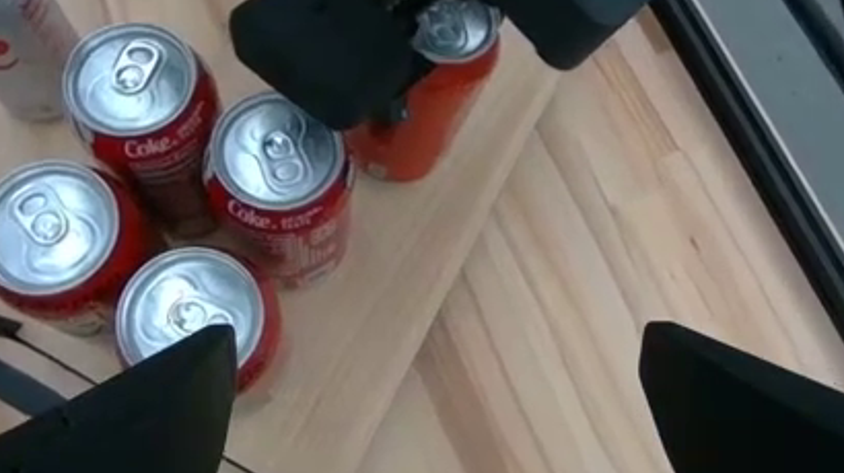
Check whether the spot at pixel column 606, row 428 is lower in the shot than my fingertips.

Yes.

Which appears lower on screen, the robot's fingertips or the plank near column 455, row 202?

In the picture, the robot's fingertips appear lower than the plank near column 455, row 202.

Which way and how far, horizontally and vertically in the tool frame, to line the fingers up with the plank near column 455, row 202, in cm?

Aligning the claw with the plank near column 455, row 202 in the gripper's own frame takes 3.2cm right and 7.1cm down.

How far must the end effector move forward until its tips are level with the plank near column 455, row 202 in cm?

Along where the gripper points, the separation between its tips and the plank near column 455, row 202 is 29.4cm.

